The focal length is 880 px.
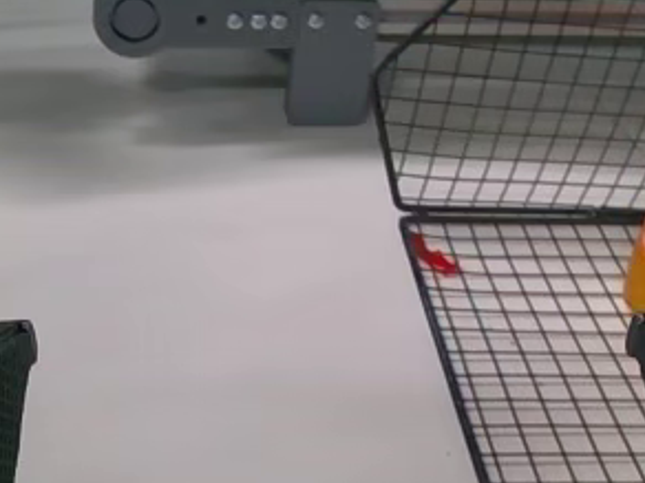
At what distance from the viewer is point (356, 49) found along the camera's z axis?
1.470 ft

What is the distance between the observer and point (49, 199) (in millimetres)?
387

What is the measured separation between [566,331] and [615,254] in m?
0.067

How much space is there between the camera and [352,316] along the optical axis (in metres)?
0.347

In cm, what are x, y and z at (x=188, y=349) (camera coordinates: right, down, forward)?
(-5.0, 4.1, 32.0)

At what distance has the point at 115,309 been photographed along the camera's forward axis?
0.333 meters

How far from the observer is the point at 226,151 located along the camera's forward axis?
436 millimetres

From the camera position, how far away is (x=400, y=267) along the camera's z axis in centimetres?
37.6

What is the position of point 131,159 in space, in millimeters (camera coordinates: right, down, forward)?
(-93, -39, 421)

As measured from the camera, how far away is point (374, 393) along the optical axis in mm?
314

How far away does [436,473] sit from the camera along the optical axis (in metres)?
0.288

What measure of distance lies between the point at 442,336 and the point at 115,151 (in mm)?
189

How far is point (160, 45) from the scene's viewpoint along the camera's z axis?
420 mm

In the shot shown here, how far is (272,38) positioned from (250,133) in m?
0.049

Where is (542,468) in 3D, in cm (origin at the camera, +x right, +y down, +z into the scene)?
(7.4, 7.7, 29.6)
